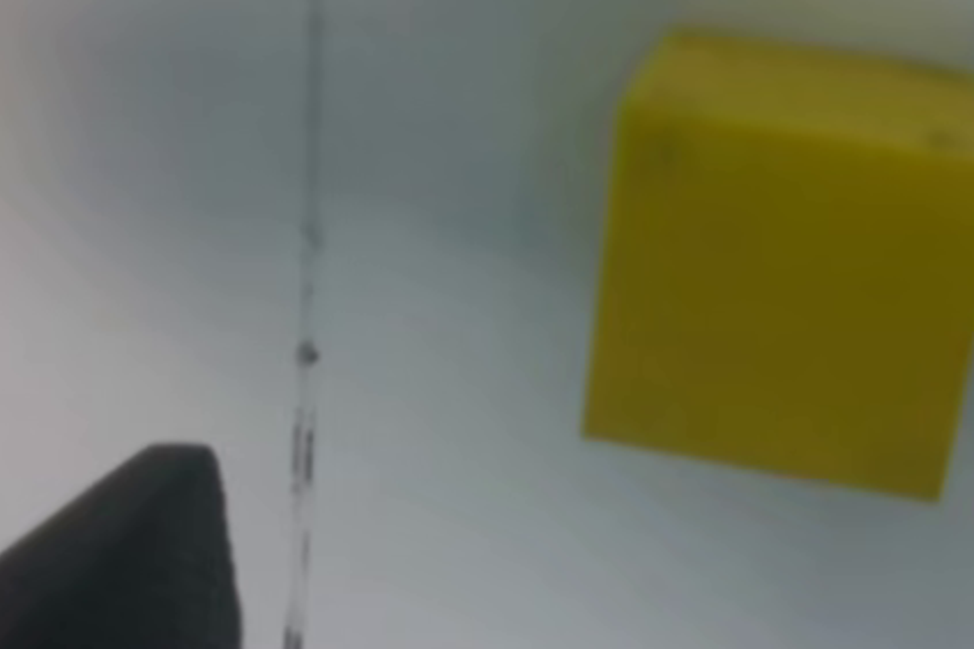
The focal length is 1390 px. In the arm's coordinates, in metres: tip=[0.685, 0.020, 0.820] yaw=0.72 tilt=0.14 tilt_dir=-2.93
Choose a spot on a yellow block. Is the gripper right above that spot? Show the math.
Yellow block: at (807, 199)
Spot straight below the gripper: (760, 323)
Offset right in the picture ≈ 0.005 m
Offset up in the picture ≈ 0.014 m
Picture right, in the arm's axes = (cos(yaw), sin(yaw)) = (cos(0.72), sin(0.72)) = (0.752, 0.659)
Picture up, in the arm's axes = (-sin(yaw), cos(yaw)) = (-0.659, 0.752)
Move = offset right × picture right + offset up × picture up = 0.005 × (0.752, 0.659) + 0.014 × (-0.659, 0.752) = (-0.005, 0.014) m
Goal = tip + move = (0.685, 0.020) + (-0.005, 0.014) = (0.680, 0.034) m
Length of the move = √((-0.005)² + 0.014²) = 0.015 m
Lined up (within 0.02 m)? 0.015 < 0.02, so yes
